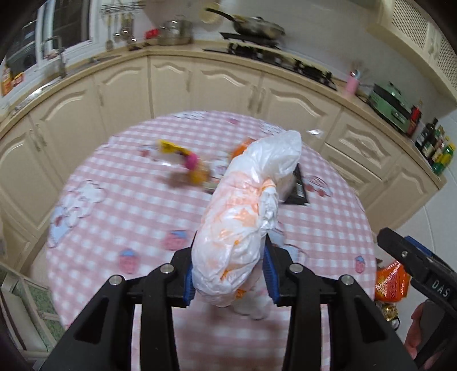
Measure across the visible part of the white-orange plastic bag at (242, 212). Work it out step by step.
Actual span ≈ 4.1 cm
Endpoints: (211, 199), (275, 226)
Span in the image = sqrt((275 - 211)^2 + (226 - 199)^2) = 69 px
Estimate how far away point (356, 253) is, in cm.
21.7
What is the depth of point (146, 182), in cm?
24.6
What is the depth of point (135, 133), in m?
0.317
